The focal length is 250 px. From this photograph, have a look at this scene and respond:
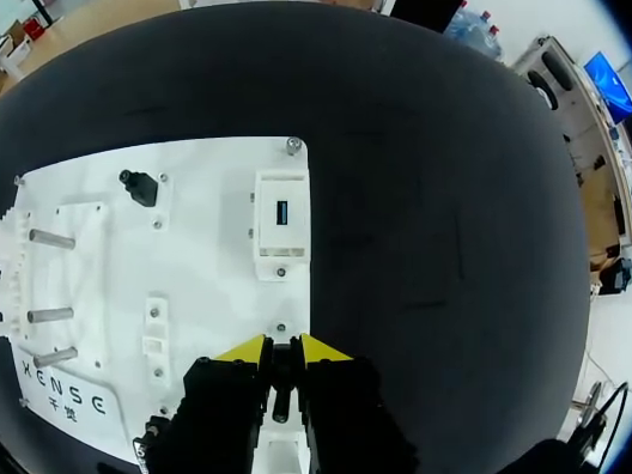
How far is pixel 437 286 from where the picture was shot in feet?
0.533

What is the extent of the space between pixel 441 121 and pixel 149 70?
0.268 metres

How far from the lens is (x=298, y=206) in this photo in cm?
12.4

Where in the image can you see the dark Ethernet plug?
(280,390)

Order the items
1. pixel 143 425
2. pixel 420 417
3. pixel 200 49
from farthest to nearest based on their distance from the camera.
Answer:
1. pixel 200 49
2. pixel 420 417
3. pixel 143 425

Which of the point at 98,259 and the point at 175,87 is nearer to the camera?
the point at 98,259

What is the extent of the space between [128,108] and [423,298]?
0.900 feet

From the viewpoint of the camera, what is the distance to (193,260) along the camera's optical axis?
13.1 cm

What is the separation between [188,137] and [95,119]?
0.113 metres

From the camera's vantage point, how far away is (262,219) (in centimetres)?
12.1

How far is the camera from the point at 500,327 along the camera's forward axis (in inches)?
6.69

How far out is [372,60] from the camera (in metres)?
0.188

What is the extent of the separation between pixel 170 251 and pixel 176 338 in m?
0.051

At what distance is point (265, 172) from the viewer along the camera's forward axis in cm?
12.6

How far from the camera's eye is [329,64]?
0.590ft

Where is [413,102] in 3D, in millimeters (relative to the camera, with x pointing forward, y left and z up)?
(185, -86, 116)

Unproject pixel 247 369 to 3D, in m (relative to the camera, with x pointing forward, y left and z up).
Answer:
(0.070, 0.021, -0.042)

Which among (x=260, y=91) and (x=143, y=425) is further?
(x=260, y=91)
